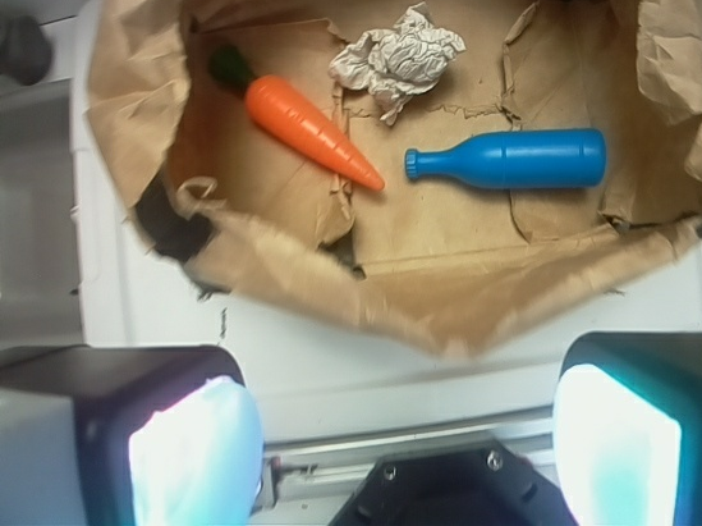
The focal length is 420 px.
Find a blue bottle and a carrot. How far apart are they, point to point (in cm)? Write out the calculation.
Blue bottle: pixel (558, 158), depth ≈ 22.7 cm
Carrot: pixel (276, 106), depth ≈ 23.2 cm
Difference across the image ≈ 15.6 cm
Depth difference = 23.2 - 22.7 = 0.5 cm
Distance = √(difference across the image² + depth difference²) = √(15.6² + 0.5²) = 15.6 cm
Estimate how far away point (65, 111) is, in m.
0.276
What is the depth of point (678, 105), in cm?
16.3
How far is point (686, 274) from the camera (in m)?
0.256
